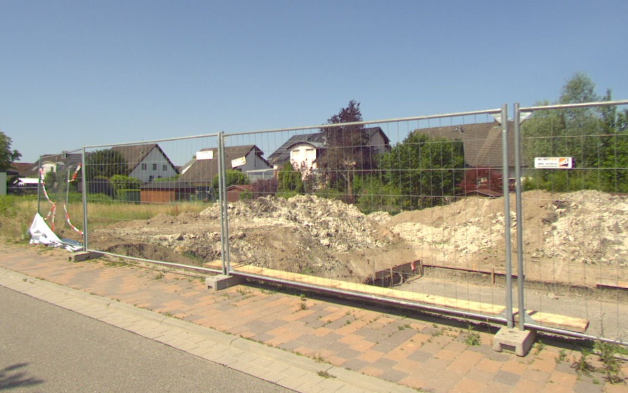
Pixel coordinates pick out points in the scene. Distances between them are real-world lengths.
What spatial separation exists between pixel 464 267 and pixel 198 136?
1823 centimetres

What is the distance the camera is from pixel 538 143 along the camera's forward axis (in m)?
30.8

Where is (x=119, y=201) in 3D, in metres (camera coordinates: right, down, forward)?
(-24.05, 0.62, 56.71)

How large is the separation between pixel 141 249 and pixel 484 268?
52.3 ft

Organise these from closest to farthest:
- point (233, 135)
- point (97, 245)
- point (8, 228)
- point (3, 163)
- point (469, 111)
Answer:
point (469, 111) < point (233, 135) < point (97, 245) < point (8, 228) < point (3, 163)

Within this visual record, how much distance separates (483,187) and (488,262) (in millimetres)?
19201

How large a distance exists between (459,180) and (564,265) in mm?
14488

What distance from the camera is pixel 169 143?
22.4ft

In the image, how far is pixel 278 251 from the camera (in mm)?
14712

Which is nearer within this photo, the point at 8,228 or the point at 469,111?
the point at 469,111

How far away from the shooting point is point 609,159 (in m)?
29.6

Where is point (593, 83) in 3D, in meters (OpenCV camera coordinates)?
(17.24, -6.88, 31.26)

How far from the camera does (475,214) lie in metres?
27.0

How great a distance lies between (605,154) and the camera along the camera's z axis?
98.2 ft

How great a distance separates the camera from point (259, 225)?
17706 millimetres

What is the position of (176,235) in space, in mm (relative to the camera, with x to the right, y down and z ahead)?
(-4149, 1132, 14051)

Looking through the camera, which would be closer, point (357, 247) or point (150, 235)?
point (150, 235)

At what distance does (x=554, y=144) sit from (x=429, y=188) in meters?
7.93

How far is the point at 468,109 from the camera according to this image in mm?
4299

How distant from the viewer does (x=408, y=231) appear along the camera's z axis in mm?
26470

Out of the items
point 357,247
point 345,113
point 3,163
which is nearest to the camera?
point 357,247

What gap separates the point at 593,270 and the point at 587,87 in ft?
50.6

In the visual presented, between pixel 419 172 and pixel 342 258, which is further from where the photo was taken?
pixel 419 172
